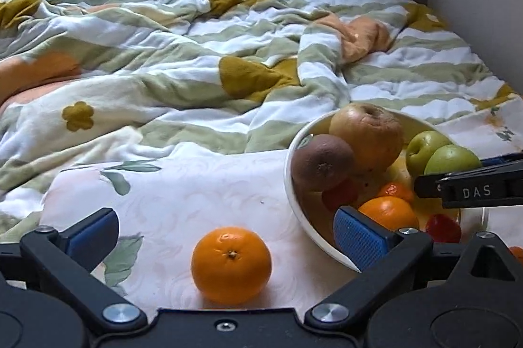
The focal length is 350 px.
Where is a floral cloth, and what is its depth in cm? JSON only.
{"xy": [178, 194], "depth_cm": 32.7}
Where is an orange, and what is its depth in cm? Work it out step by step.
Location: (231, 265)
Opposite edges: (190, 266), (272, 266)
Apparent span = 272 - 190 = 82 px
Real span: about 5.8 cm
Distance = focal length * real span / apparent span = 350 * 5.8 / 82 = 24.8 cm
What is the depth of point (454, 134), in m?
0.385
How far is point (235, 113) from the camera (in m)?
0.697
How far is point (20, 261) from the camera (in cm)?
8.4
